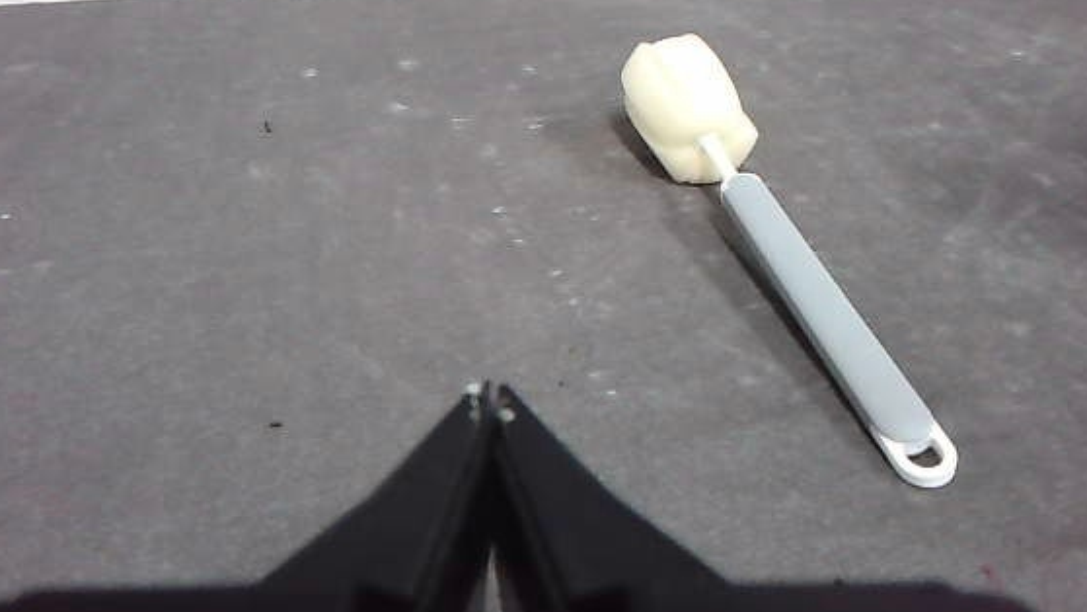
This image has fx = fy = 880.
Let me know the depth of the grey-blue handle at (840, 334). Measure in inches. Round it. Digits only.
12
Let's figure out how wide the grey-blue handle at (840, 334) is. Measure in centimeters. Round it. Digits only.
2
